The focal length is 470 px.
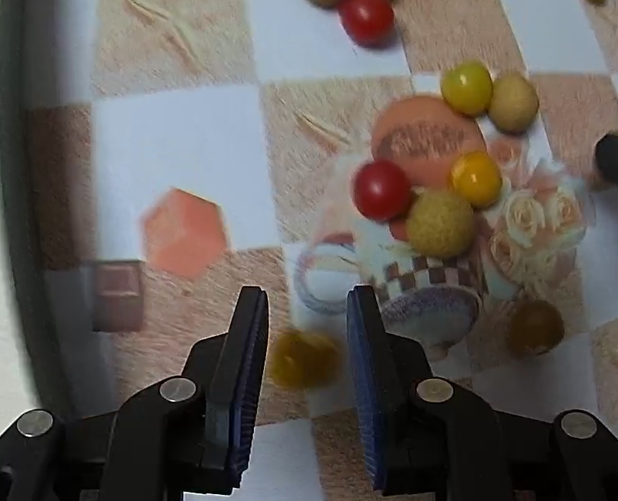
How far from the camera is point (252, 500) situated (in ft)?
0.511

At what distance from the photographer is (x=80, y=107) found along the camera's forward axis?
0.161 metres

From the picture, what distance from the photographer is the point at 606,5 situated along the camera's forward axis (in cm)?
22.5

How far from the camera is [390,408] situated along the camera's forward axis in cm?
7.5

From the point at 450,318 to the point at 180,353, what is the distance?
10.1cm

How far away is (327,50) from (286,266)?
91 millimetres

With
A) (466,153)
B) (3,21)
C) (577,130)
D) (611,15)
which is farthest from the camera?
(611,15)

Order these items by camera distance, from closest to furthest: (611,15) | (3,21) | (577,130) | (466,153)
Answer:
(3,21) → (466,153) → (577,130) → (611,15)

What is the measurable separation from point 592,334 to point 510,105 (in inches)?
4.43

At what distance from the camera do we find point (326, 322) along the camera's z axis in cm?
16.9

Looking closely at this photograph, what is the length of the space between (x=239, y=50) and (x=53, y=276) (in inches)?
4.49

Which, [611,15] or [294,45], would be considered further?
[611,15]

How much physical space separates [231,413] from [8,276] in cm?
8.7

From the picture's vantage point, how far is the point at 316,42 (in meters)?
0.182

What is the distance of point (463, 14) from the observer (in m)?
0.200

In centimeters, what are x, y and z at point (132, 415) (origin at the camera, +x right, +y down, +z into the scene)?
(-2.8, 2.8, 7.0)

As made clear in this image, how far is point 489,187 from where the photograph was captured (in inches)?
6.68

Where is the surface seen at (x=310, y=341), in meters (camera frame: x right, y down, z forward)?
(0.001, 0.031, 0.161)

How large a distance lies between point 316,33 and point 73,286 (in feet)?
0.459

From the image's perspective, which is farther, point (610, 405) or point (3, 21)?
point (610, 405)

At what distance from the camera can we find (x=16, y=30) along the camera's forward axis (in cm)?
14.6

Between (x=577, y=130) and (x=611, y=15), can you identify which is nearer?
(x=577, y=130)

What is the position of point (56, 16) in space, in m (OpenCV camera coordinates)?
(-0.109, -0.096, 0.163)
